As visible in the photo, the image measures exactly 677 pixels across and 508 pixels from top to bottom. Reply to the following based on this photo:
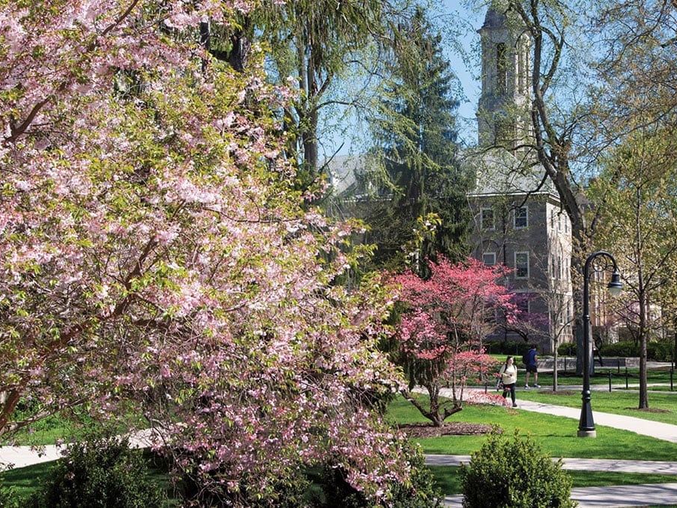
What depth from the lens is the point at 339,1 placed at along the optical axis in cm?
1140

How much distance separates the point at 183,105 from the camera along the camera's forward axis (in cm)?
608

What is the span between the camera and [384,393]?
1403cm

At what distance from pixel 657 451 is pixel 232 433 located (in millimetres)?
11497

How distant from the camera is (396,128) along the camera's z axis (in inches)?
604

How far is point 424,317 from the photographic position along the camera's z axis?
700 inches

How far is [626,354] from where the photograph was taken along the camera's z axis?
153 ft

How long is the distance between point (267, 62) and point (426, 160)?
5.16 m

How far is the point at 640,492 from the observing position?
11519mm

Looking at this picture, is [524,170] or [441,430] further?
[524,170]

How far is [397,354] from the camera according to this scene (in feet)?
50.9

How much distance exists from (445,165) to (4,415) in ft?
102

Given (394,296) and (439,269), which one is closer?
(394,296)

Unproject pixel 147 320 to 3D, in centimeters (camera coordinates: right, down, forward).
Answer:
(-129, 45, 541)

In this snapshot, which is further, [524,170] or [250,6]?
[524,170]

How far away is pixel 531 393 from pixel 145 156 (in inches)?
984

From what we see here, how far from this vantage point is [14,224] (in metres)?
4.72

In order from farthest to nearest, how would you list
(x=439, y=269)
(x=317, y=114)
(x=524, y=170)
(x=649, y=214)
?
(x=524, y=170), (x=649, y=214), (x=439, y=269), (x=317, y=114)

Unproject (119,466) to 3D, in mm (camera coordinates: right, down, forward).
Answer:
(-2445, 2377, 8956)

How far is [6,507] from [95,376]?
444 cm

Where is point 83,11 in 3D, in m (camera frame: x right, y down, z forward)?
(-1.66, -1.58, 5.23)

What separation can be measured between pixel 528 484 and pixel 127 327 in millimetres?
4260

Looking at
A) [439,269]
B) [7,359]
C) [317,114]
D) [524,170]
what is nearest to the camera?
[7,359]
